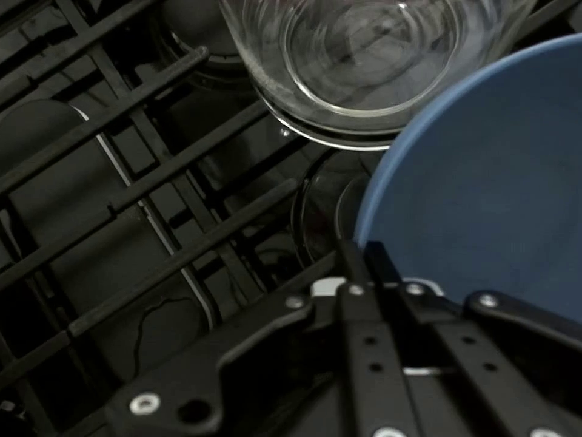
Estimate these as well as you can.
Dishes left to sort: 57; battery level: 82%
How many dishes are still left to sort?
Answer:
There are 57 dishes left to sort.
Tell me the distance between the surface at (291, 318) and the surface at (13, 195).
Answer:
0.277 meters.
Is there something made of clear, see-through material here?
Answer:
Yes, there is a clear glass-like container near the top.
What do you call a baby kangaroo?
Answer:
A joey
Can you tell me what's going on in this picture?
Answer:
A black gripper reaches in at the edge of a round blue dish, with a clear glass container beside it, above dark bars that look like stove grates.
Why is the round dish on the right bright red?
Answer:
It isn't red; the round dish on the right is blue.
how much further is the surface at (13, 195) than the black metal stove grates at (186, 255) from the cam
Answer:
0.045 meters.
